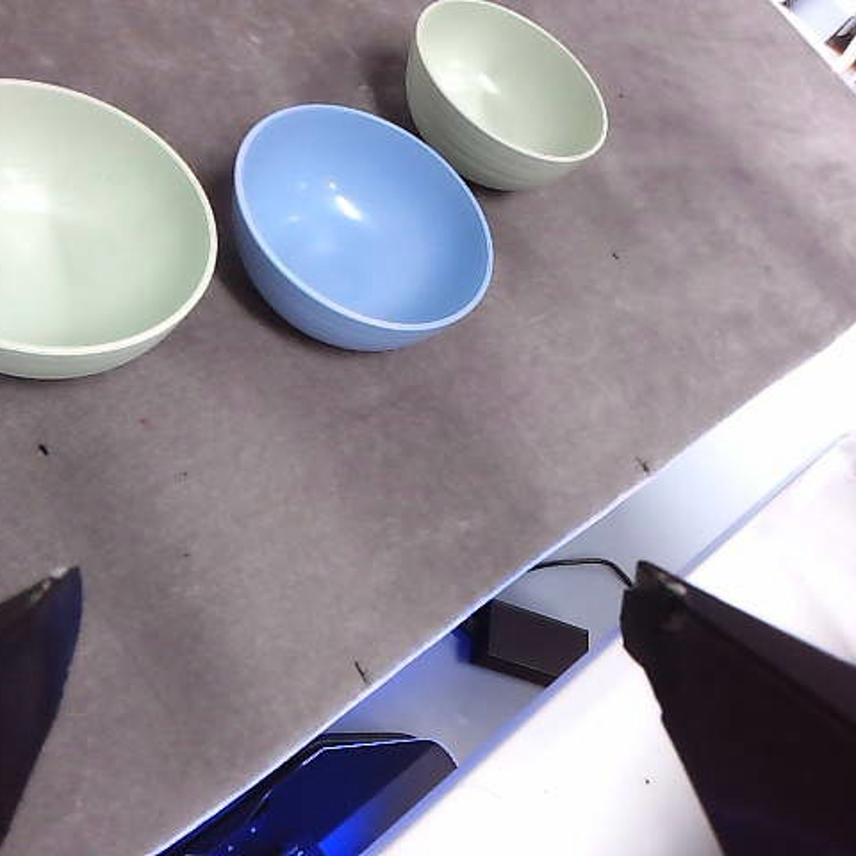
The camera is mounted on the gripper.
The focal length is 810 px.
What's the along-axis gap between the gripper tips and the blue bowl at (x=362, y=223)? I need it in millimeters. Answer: 361 mm
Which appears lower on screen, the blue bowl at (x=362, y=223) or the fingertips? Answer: the fingertips
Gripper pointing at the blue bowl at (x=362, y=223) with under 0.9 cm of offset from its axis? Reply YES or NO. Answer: NO
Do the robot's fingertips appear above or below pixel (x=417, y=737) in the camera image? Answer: above
